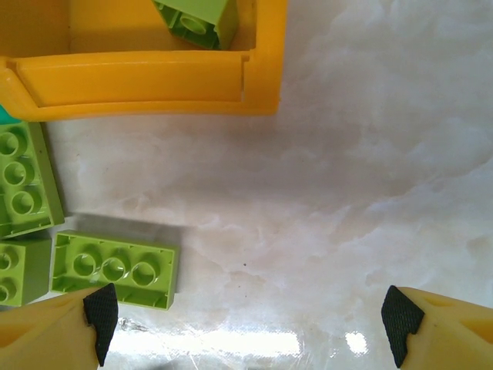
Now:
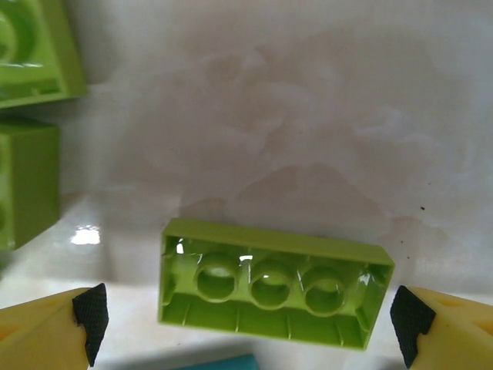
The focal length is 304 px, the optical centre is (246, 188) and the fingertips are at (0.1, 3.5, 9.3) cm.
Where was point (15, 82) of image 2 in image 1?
[31, 220]
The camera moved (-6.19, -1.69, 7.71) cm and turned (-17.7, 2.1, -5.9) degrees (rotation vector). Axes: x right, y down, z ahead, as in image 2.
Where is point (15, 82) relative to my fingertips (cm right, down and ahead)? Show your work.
Same point in image 1: (31, 220)
Lens distortion: small, but the parallax is too slight for a reliable depth
Depth by eye ~ 7.5 cm
Right of the camera = (x - centre x) * depth / focal length = (15 - 246) * 7.5 / 304 = -5.7 cm
Down from the camera = (y - centre y) * depth / focal length = (82 - 188) * 7.5 / 304 = -2.6 cm
From the fingertips = (right, down, depth) - fingertips = (-5.7, -2.6, 7.5) - (0.1, 3.5, 9.3) = (-5.8, -6.1, -1.8) cm
Between the fingers? no
